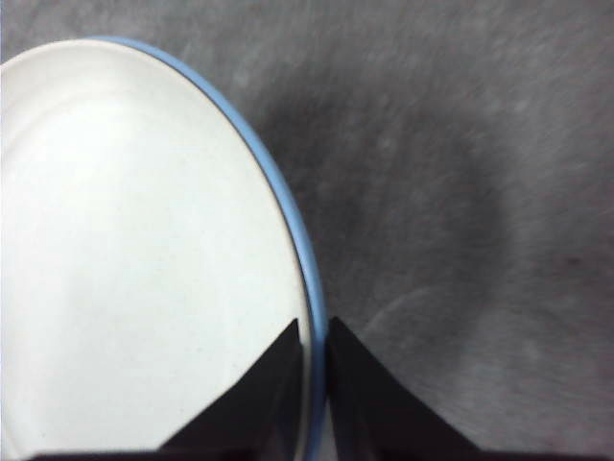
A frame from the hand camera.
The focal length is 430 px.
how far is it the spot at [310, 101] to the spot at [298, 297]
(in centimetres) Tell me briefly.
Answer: Going straight from the spot at [310, 101] to the spot at [298, 297] covers 19.0cm.
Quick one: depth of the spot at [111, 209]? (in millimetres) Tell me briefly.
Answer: The spot at [111, 209] lies at roughly 161mm from the camera.
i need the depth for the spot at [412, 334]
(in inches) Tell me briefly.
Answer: The distance between the lens and the spot at [412, 334] is 8.3in.
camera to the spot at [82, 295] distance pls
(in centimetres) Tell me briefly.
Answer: From the viewpoint of this photo, the spot at [82, 295] is 16.7cm away.
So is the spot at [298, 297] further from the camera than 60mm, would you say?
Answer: Yes
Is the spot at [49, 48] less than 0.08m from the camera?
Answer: No
